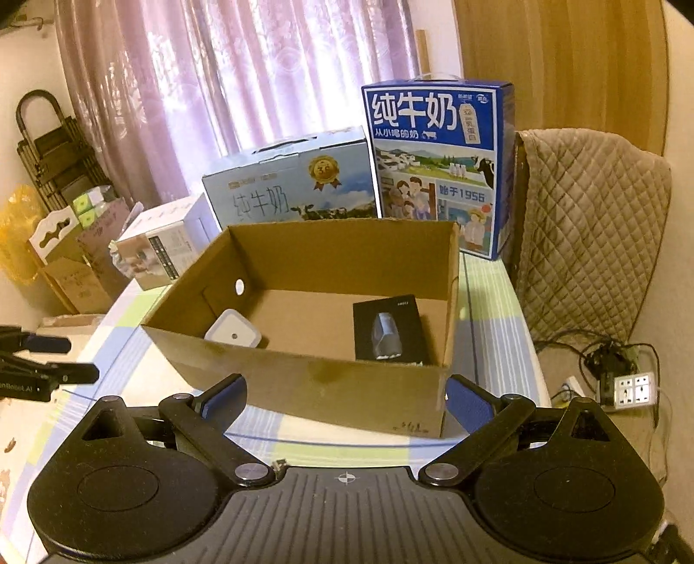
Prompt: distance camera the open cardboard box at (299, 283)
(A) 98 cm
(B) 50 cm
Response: (B)

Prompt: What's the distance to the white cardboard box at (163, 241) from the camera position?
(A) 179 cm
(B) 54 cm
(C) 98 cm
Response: (B)

